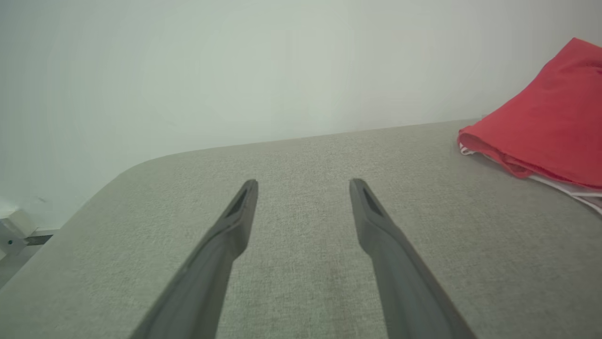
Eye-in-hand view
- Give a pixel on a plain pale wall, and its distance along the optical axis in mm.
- <234, 70>, 490 mm
